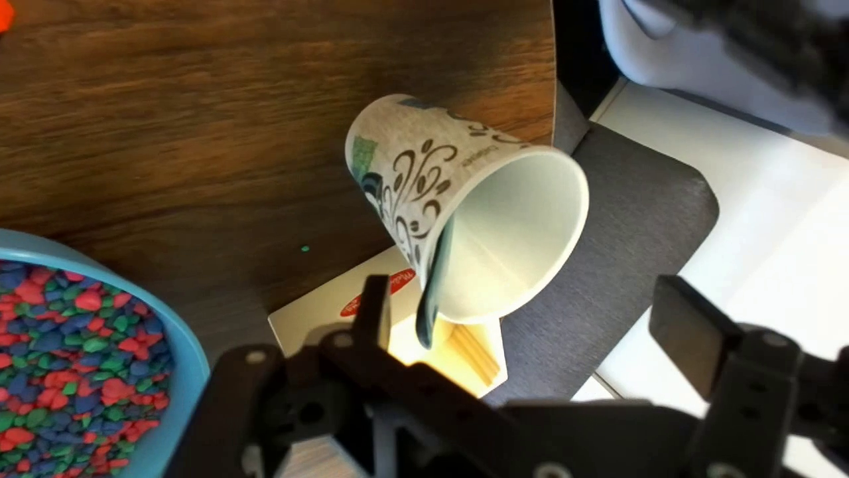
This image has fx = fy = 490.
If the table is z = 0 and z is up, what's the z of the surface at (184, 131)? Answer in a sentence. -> The surface at (184, 131) is 0.0 centimeters above the table.
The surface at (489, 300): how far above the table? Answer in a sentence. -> Relative to the table, the height of the surface at (489, 300) is 10.4 centimeters.
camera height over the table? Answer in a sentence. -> The camera is 23.8 centimeters above the table.
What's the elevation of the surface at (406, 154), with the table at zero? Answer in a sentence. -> Measured up from the table, the surface at (406, 154) is at 6.3 centimeters.
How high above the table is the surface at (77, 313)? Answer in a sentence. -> Relative to the table, the height of the surface at (77, 313) is 4.1 centimeters.
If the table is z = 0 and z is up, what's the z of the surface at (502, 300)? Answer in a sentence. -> The surface at (502, 300) is 10.7 centimeters above the table.
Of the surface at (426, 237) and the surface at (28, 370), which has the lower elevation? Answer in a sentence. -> Of the surface at (426, 237) and the surface at (28, 370), the surface at (28, 370) is lower.
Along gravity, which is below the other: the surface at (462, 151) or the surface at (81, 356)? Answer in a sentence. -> Of the surface at (462, 151) and the surface at (81, 356), the surface at (81, 356) is lower.
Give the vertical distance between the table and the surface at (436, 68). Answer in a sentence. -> The surface at (436, 68) is 0.0 centimeters above the table.
